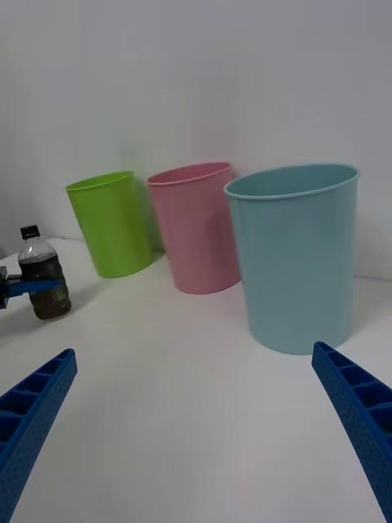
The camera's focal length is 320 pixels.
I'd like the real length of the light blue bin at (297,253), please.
About 26.1 cm
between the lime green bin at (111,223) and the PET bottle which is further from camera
The lime green bin
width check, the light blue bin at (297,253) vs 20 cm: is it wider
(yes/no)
No
